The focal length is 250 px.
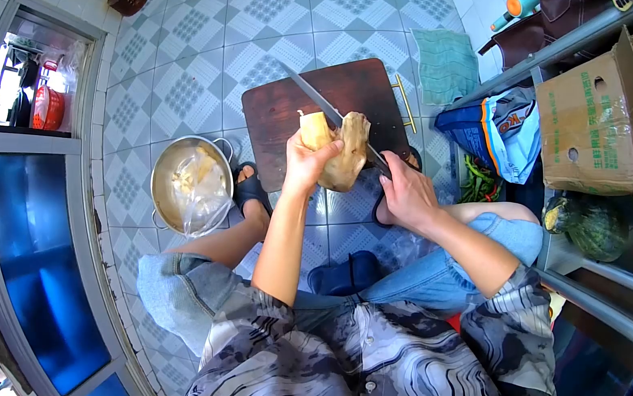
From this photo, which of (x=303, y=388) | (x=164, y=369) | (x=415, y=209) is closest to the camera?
(x=303, y=388)

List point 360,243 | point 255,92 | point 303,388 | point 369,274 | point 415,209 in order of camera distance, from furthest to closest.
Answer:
1. point 360,243
2. point 369,274
3. point 255,92
4. point 415,209
5. point 303,388

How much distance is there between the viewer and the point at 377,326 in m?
0.31

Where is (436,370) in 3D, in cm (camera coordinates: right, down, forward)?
(12.9, 18.3, 19.5)

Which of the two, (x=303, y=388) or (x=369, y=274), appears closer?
(x=303, y=388)

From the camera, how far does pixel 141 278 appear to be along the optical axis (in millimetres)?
302

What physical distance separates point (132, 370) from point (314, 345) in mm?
1161

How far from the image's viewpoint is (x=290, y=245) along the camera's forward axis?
1.277 ft

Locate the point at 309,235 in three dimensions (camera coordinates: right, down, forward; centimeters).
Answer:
(-2.2, 11.1, 74.5)

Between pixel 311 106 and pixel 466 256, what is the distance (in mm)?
439

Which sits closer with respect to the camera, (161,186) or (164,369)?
(161,186)

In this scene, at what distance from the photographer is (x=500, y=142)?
409 mm

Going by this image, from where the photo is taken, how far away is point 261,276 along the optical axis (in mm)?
375

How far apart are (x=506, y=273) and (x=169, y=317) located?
0.49 m

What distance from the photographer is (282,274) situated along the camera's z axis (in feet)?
1.25

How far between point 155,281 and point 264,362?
19.3cm

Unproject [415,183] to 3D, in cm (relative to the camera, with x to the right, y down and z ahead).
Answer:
(15.3, -2.2, 36.3)

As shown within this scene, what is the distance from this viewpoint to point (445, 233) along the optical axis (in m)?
0.34

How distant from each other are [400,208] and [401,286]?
178 millimetres

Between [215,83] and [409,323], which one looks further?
[215,83]

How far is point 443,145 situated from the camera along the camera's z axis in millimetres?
695

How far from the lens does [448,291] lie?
0.38 m

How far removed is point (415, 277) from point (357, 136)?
0.929 feet
